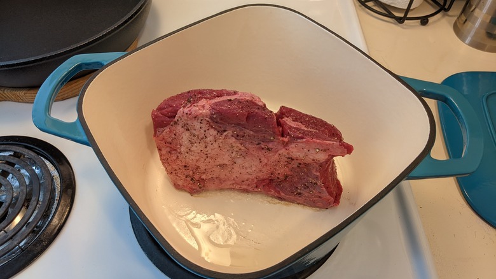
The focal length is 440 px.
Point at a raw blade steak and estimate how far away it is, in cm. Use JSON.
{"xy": [248, 146], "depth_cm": 42.2}
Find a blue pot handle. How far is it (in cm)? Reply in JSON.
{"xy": [466, 128], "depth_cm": 37.1}
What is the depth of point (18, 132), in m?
0.485
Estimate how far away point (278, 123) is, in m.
0.418
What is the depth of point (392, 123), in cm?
41.9
